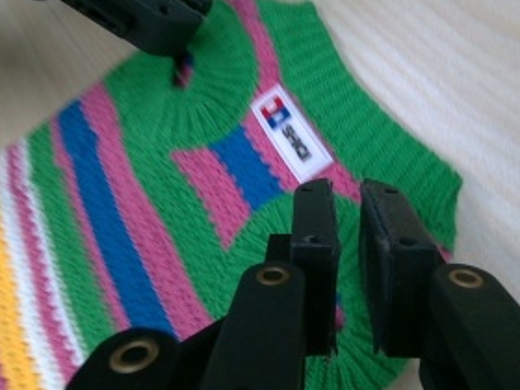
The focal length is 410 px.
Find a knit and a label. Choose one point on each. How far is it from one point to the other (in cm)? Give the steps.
Knit: pixel (95, 236), depth: about 15.7 cm
Label: pixel (292, 136), depth: about 14.5 cm
Offset in the image plane: about 8.6 cm
Depth offset = 15.7 - 14.5 = 1.2 cm
Straight-line distance = sqrt(offset in the image plane^2 + depth offset^2) = sqrt(8.6^2 + 1.2^2) = 8.7 cm
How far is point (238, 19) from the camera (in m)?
0.165
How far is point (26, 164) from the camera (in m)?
0.178
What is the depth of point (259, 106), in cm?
15.2
